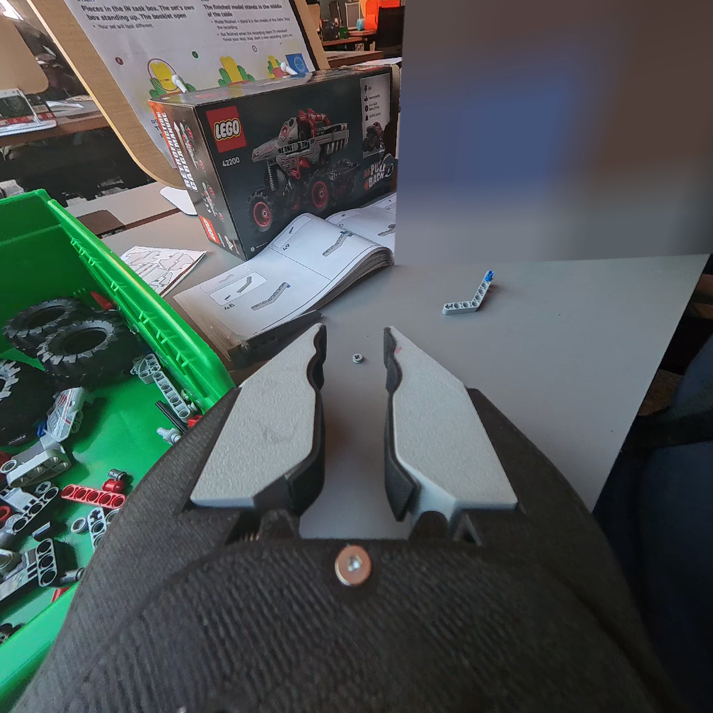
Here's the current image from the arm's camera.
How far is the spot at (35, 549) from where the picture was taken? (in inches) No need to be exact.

Depth: 6 inches.

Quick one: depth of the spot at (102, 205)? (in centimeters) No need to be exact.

It's about 49 centimeters away.

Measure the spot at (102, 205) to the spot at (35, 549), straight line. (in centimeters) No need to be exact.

Estimated: 55 centimeters.

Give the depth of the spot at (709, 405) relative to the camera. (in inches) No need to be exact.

7 inches, roughly.

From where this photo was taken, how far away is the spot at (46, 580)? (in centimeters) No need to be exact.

Its depth is about 14 centimeters.

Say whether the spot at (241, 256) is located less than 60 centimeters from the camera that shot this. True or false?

true

